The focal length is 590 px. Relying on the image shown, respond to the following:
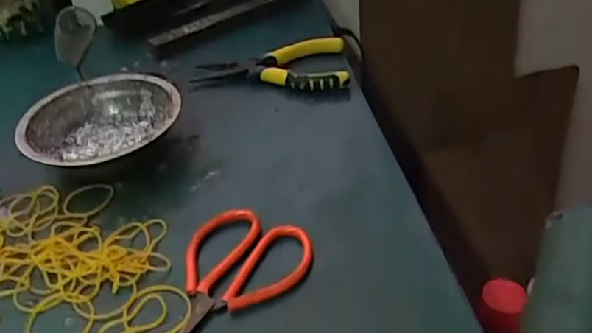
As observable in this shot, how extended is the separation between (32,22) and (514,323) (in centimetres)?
80.6

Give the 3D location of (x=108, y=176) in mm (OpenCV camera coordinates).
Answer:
(-145, 8, 453)

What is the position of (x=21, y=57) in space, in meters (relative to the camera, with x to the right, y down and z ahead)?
(-0.315, -0.125, 0.673)

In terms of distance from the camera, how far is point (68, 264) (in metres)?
0.392

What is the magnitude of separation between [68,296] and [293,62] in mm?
291

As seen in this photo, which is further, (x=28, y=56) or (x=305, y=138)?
(x=28, y=56)

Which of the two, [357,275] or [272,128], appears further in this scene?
[272,128]

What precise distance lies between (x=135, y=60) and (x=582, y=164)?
34.97 inches

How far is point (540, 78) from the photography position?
34.10 inches

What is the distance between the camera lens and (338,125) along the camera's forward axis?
1.646 feet

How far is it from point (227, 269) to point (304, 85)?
0.206m

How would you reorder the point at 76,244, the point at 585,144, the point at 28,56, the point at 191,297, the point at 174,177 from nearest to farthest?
the point at 191,297, the point at 76,244, the point at 174,177, the point at 28,56, the point at 585,144

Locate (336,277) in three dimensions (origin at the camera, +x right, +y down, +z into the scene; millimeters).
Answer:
(26, 72, 379)

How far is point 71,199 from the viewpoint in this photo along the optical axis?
1.521 feet

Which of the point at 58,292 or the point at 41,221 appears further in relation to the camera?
the point at 41,221

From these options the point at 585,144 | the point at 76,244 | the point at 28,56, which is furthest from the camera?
the point at 585,144

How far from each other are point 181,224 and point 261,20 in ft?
0.925

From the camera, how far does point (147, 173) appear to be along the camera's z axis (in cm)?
46.6

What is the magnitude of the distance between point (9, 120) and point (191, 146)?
1.270ft

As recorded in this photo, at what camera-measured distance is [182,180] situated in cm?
46.6

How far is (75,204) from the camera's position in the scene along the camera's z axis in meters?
0.469

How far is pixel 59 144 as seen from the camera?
0.492 metres

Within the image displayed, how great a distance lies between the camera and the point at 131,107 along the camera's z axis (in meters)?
0.516
